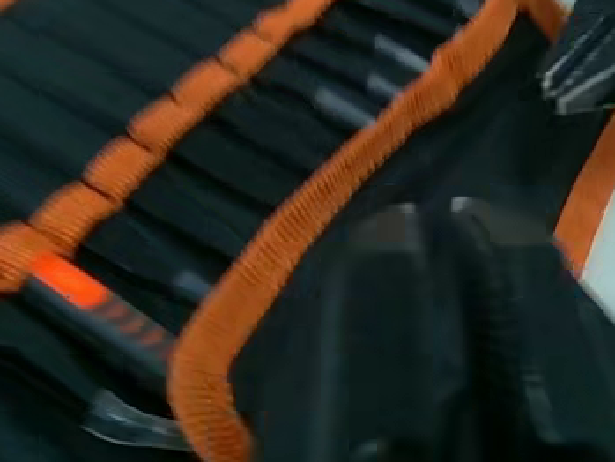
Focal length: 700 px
Input: What's the camera depth reading for the spot at x=545, y=320?
Output: 64 millimeters.
Input: I want to know how far the spot at x=494, y=355 is from the camera.
Output: 64 millimeters.
Input: Tell me the depth offset from the spot at x=564, y=323 to the spot at x=122, y=380.
Output: 74 millimeters.
